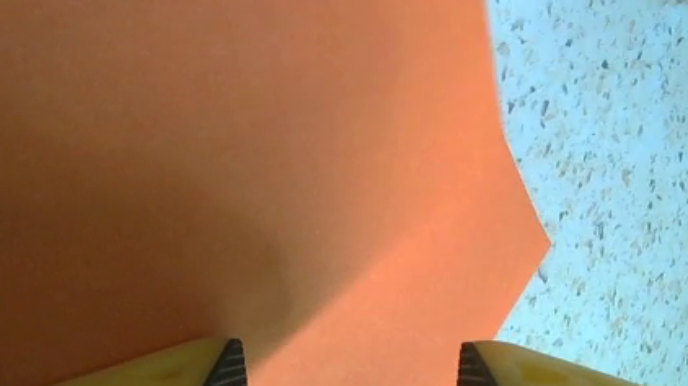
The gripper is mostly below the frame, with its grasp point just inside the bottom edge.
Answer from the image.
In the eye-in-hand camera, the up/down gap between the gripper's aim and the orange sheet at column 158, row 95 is 0.041 m up.
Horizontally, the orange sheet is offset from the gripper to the left.
